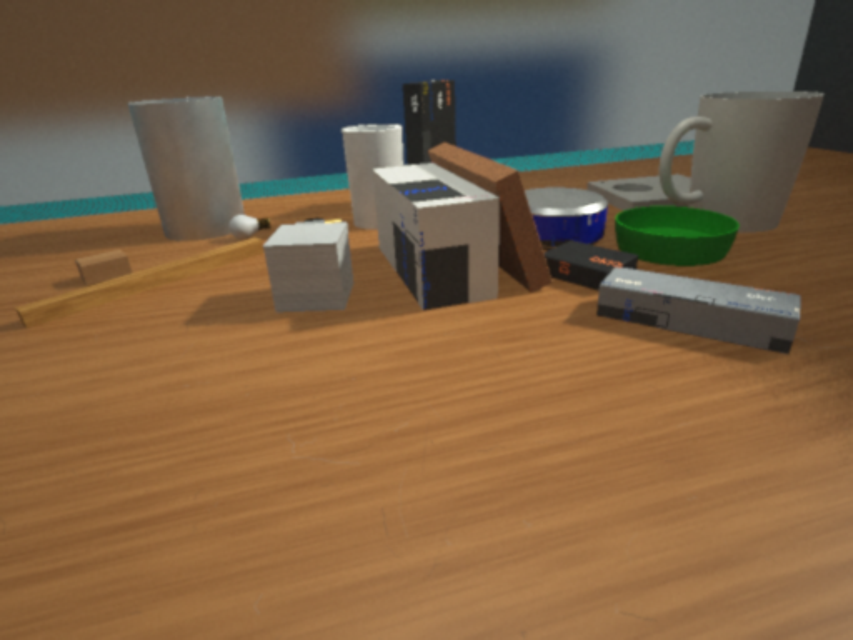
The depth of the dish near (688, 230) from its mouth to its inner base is 0.7 inches.
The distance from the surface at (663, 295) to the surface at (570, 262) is 3.2 inches.
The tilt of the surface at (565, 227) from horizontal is 90°.
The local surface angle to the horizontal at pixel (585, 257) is 1°.
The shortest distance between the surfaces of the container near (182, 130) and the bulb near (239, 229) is 0.6 inches.
